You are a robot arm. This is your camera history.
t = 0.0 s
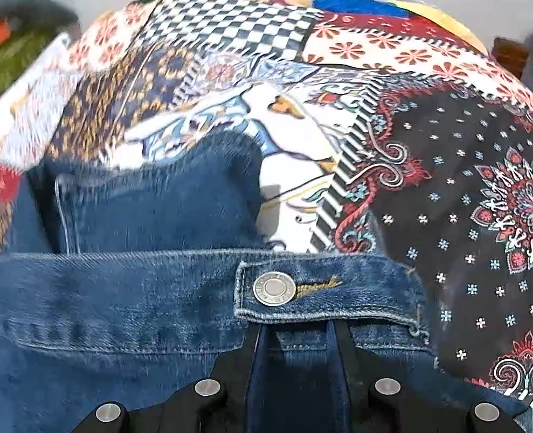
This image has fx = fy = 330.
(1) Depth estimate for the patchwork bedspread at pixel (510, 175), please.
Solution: 190 millimetres
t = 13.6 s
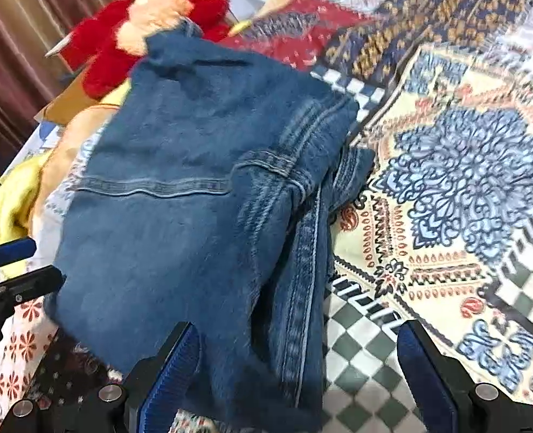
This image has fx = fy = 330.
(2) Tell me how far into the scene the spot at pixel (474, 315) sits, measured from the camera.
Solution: 158 millimetres
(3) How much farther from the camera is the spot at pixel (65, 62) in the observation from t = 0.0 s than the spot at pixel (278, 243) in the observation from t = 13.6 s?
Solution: 267 millimetres
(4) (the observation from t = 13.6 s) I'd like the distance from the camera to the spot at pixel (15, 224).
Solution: 294 millimetres
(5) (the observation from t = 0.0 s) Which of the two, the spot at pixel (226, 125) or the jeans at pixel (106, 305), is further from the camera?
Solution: the spot at pixel (226, 125)
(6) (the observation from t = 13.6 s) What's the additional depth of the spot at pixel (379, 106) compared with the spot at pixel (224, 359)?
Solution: 155 millimetres
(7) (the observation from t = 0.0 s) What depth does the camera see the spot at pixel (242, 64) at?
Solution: 335 millimetres
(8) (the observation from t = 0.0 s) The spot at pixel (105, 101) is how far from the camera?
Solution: 354 millimetres
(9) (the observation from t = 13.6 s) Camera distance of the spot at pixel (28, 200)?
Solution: 299 millimetres
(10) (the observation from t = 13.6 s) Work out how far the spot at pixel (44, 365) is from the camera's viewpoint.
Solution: 254 millimetres
